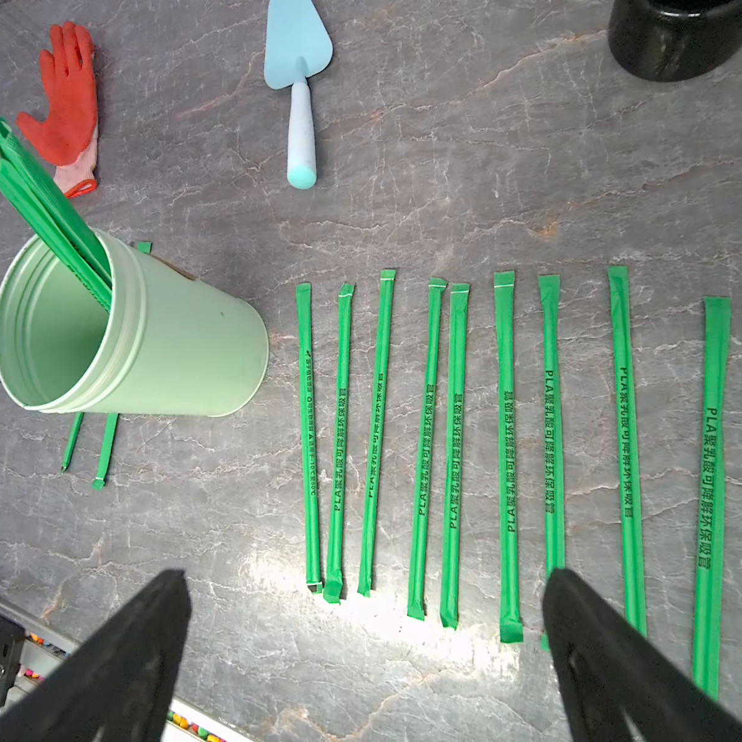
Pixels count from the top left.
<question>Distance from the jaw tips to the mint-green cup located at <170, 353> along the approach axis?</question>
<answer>19 cm</answer>
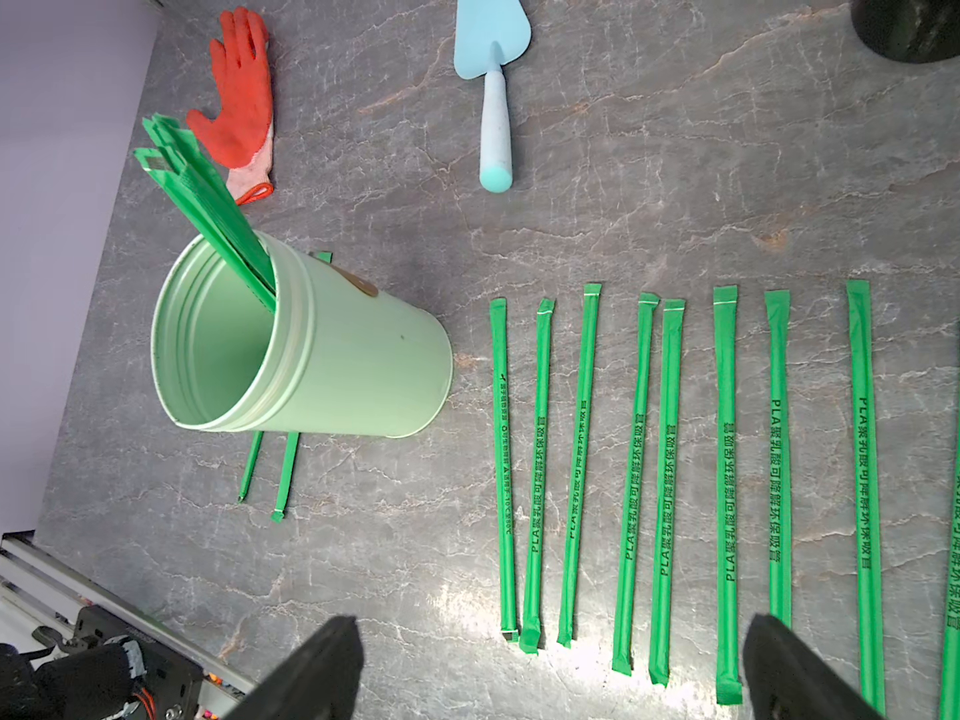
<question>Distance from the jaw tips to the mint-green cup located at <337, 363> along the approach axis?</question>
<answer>18 cm</answer>
